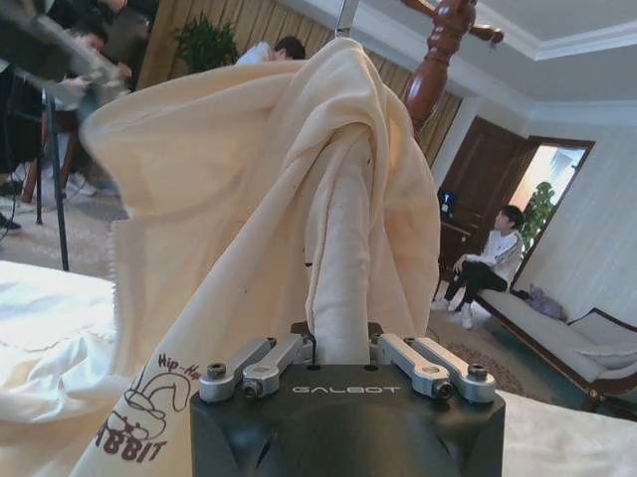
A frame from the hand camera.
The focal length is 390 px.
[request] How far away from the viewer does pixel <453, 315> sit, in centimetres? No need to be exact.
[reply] 368 cm
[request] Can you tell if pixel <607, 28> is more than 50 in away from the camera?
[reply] Yes
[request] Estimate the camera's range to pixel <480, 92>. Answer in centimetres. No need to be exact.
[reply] 449 cm
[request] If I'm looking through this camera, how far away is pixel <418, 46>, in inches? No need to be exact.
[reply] 169 in
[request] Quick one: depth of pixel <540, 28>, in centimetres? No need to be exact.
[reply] 327 cm
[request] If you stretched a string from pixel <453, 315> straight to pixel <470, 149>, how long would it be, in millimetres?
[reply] 2092 mm
